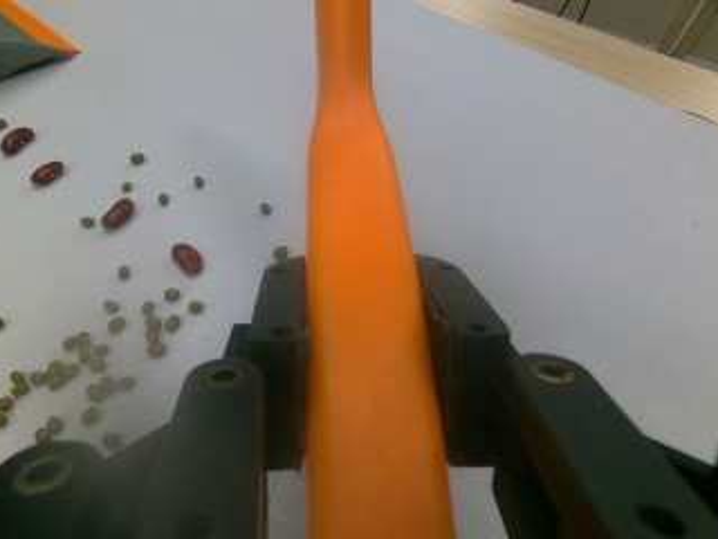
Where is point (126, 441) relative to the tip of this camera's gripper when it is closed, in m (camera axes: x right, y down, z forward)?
(-0.065, 0.044, 0.023)

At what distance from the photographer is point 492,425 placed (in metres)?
0.078

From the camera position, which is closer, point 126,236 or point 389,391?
point 389,391

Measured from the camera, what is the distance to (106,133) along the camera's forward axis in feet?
0.715

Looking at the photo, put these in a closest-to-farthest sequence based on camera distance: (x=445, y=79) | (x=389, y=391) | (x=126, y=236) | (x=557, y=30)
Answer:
(x=389, y=391), (x=126, y=236), (x=445, y=79), (x=557, y=30)

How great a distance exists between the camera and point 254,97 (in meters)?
0.245

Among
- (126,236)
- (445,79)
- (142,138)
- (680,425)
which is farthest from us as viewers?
(445,79)

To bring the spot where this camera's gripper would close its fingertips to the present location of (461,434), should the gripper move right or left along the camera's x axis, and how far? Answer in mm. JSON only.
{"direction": "right", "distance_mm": 18}

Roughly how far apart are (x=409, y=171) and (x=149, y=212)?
0.113 metres

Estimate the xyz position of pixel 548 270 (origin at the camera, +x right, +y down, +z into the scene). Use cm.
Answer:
(7.1, 0.0, 19.3)

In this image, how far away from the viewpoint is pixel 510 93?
0.873ft

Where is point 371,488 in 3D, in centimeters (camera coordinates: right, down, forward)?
(0.2, 3.2, 7.1)

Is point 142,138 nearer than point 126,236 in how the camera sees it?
No

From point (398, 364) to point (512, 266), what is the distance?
0.408 ft

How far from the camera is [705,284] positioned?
0.196 meters

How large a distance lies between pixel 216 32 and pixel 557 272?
23.2 cm

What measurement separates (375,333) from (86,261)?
0.454ft

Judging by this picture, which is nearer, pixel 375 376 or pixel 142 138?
pixel 375 376

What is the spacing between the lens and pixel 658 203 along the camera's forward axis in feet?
0.731

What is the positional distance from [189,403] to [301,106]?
0.677ft

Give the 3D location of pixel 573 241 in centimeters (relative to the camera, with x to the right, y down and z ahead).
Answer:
(8.5, -1.1, 20.3)

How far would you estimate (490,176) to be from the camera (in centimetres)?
22.3

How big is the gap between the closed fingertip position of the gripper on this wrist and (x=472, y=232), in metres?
0.102

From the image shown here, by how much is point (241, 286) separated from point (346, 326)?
9.9 cm

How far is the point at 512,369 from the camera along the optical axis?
0.239 ft

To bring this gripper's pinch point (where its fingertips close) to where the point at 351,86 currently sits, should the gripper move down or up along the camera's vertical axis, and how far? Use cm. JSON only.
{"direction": "up", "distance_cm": 4.3}

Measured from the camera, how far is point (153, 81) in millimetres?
246
